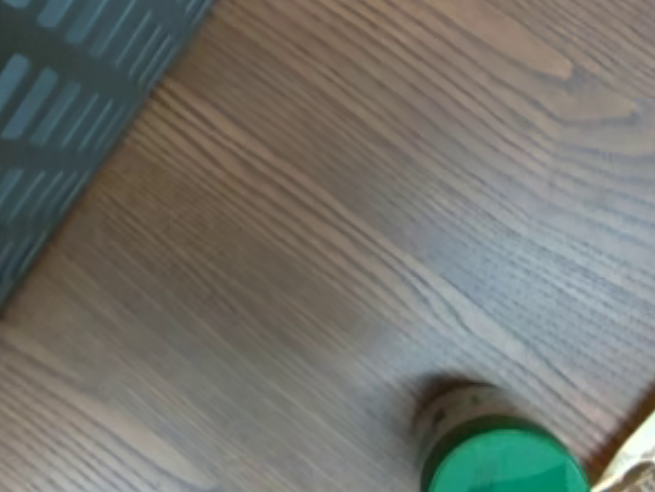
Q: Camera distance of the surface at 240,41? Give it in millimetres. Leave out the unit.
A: 386
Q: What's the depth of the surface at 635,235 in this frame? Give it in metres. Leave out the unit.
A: 0.381
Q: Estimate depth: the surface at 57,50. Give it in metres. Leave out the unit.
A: 0.214
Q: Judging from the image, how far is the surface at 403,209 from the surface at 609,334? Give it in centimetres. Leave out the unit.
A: 12.1
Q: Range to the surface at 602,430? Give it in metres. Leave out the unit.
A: 0.383
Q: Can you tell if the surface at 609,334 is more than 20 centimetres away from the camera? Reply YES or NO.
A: YES
